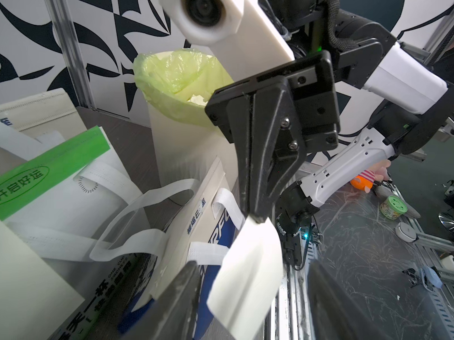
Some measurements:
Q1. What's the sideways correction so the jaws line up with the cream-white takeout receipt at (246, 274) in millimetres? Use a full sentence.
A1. The left/right displacement of the cream-white takeout receipt at (246, 274) relative to the tool tip is 2 millimeters to the left.

